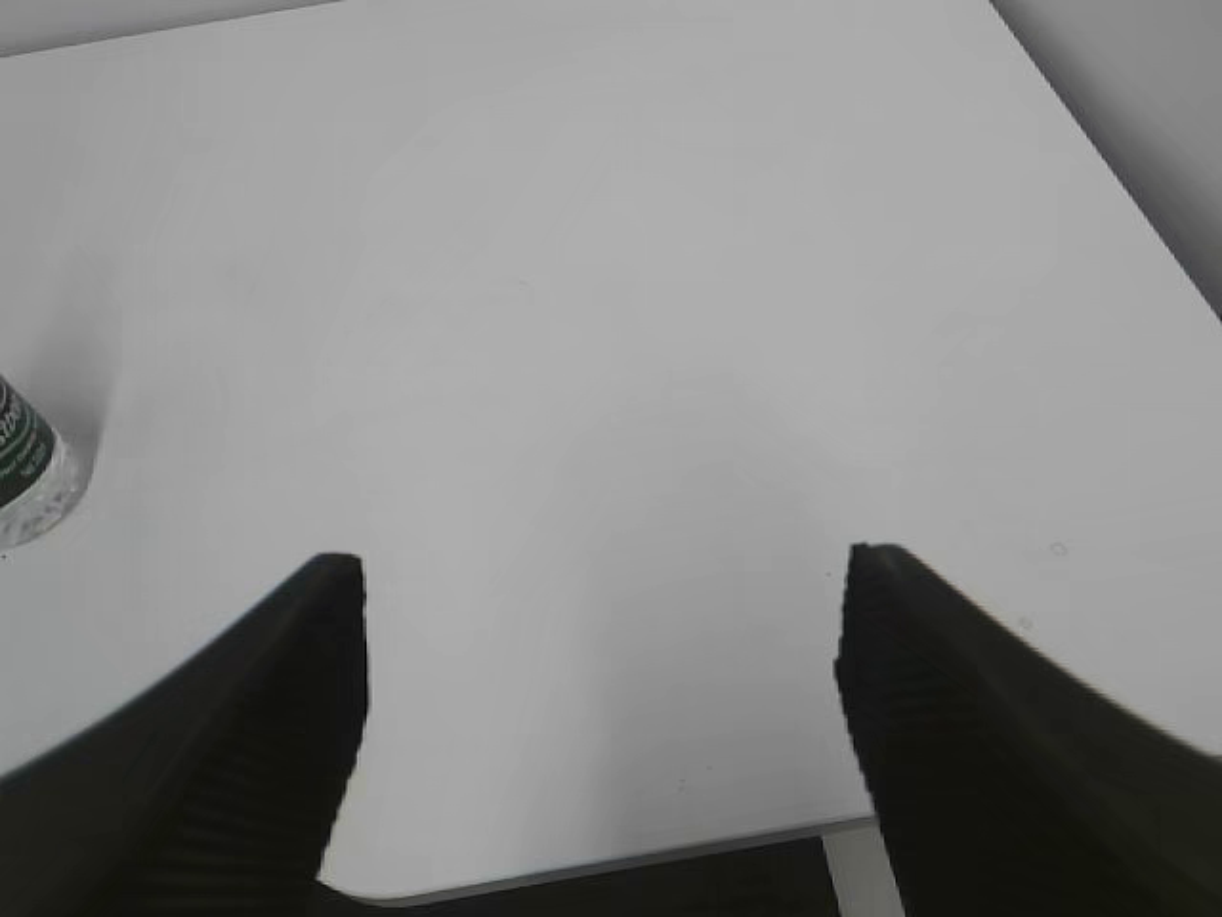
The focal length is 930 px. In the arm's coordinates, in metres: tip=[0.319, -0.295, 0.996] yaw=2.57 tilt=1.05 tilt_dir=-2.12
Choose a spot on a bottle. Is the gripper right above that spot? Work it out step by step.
Bottle: pixel (41, 467)
Going straight down, the gripper lands at: (626, 909)
Error right in the picture ≈ -0.240 m
Error up in the picture ≈ 0.171 m
Picture right, in the arm's axes = (cos(yaw), sin(yaw)) = (cos(2.57), sin(2.57)) = (-0.841, 0.541)
Picture up, in the arm's axes = (-sin(yaw), cos(yaw)) = (-0.541, -0.841)
Move = error right × picture right + error up × picture up = -0.240 × (-0.841, 0.541) + 0.171 × (-0.541, -0.841) = (0.109, -0.274) m
Goal = tip + move = (0.319, -0.295) + (0.109, -0.274) = (0.428, -0.569) m
Distance to move = √(0.109² + (-0.274)²) = 0.295 m
Lined up (within 0.02 m)? 0.295 ≥ 0.02, so no
